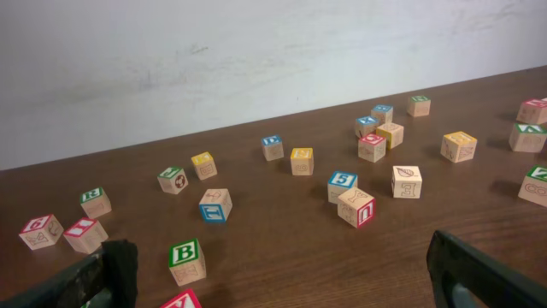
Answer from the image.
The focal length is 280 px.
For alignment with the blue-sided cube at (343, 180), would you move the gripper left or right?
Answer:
right
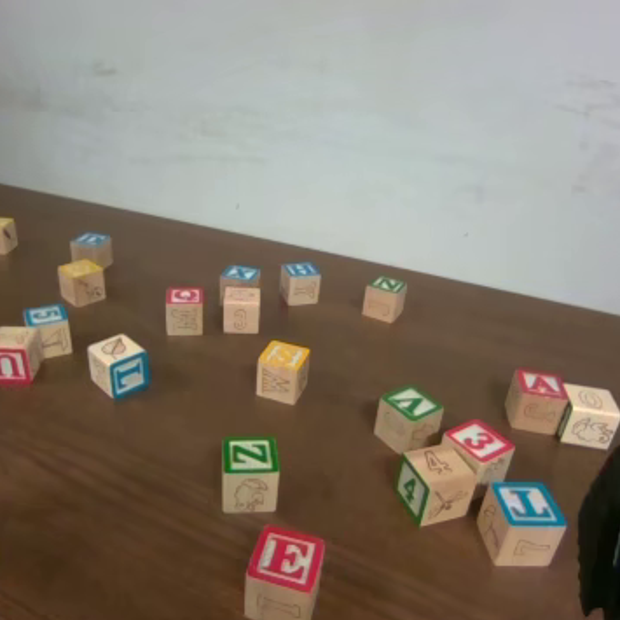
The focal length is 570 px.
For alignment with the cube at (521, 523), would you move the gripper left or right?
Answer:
right
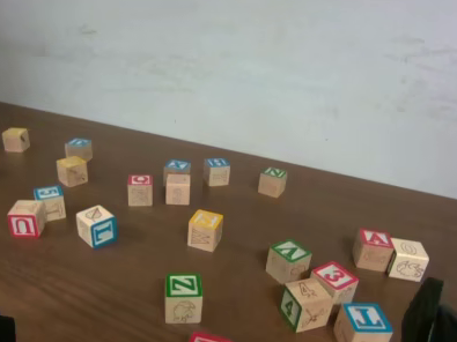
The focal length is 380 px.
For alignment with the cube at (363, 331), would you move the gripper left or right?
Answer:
right
